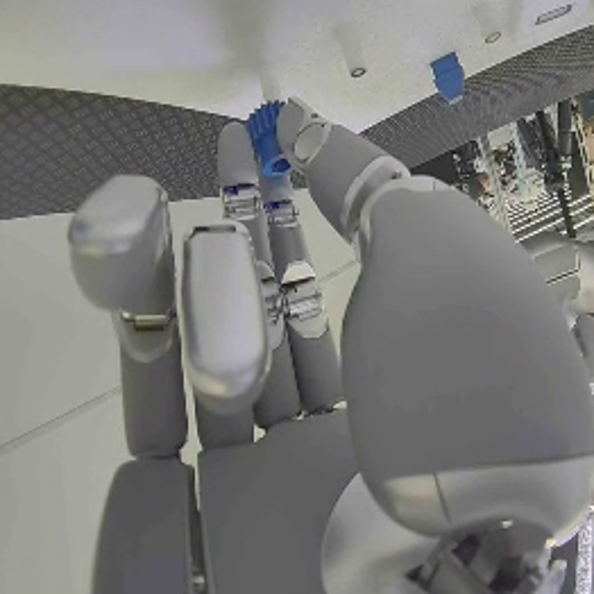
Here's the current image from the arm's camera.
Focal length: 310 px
**How far is the surface at 472,87 to the surface at 243,103, in inches? Roughly is fine.**
9 inches

**In this image, which is closer: the surface at 223,55 or the surface at 202,1?**
the surface at 202,1

**What distance is there between the surface at 382,109 and the surface at 187,89, in inches? Roughly is fine.**
6 inches

**From where this photo was taken, how far away is the surface at 382,109, in inches? Roughly is fine.**
9 inches

**Say the depth of the surface at 243,103. (in inches) Roughly is fine.**
6 inches

**Depth comparison between the surface at 472,87 and the surface at 187,89: which is farther?**
the surface at 472,87

